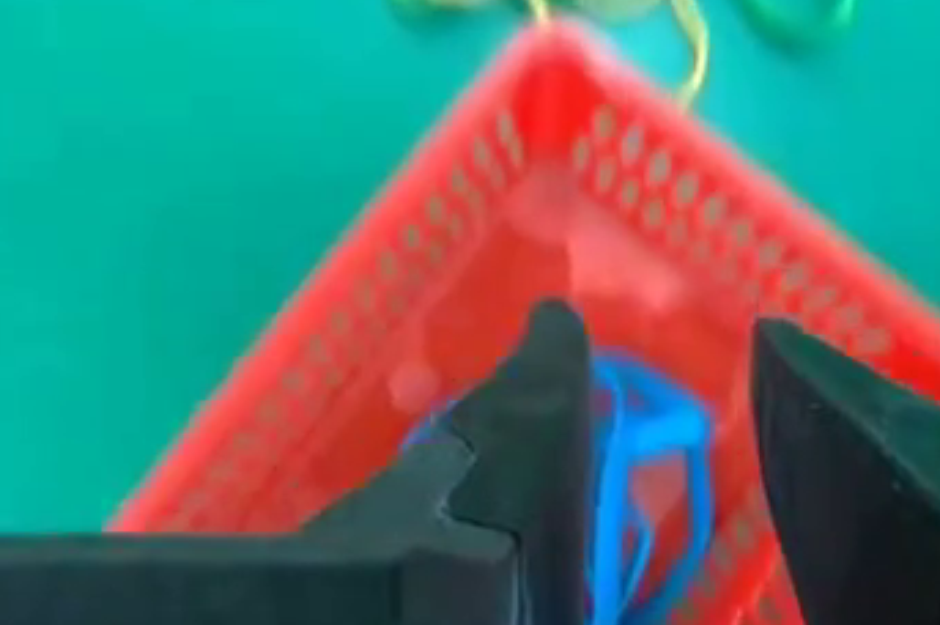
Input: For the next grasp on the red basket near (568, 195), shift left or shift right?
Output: Left
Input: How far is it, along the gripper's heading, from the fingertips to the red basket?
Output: 106 millimetres
